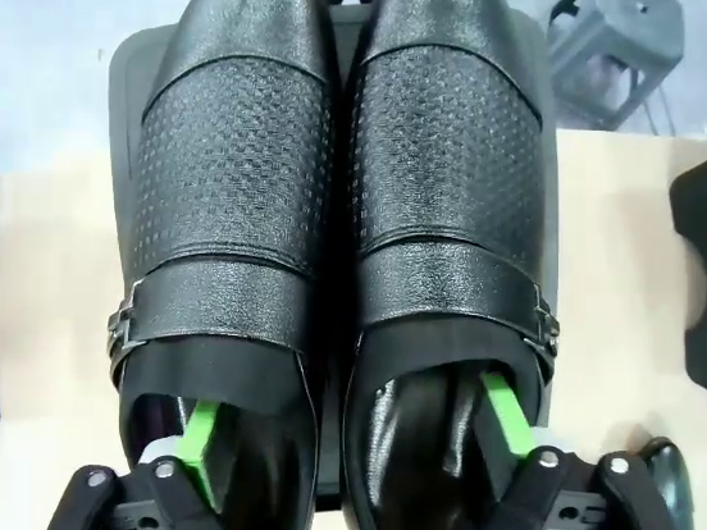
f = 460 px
Operator: Relative to the camera, is pixel (279, 394) farther off than pixel (673, 449)? Write 1 for yes and 0 for no.
Robot: 0
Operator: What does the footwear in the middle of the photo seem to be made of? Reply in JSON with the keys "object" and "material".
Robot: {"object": "footwear", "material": "leather or imitation leather"}
Operator: Depth of pixel (218, 451) from the viewer, in m? Reply in plain English.
Robot: I'd estimate 0.115 m.
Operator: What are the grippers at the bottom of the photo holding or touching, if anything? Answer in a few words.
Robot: the open ends of two black shoes
Operator: What's the length of the vector from pixel (218, 451) to pixel (673, 449), in m? Reply in plain English.
Robot: It's about 0.321 m.
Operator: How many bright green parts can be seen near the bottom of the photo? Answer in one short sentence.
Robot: There are two bright green parts.
Operator: Work out how far the shoes seen at (238, 177) is from the camera's viewpoint. Report lengths in m. Reply in plain English.
Robot: It's roughly 0.135 m from the lens.
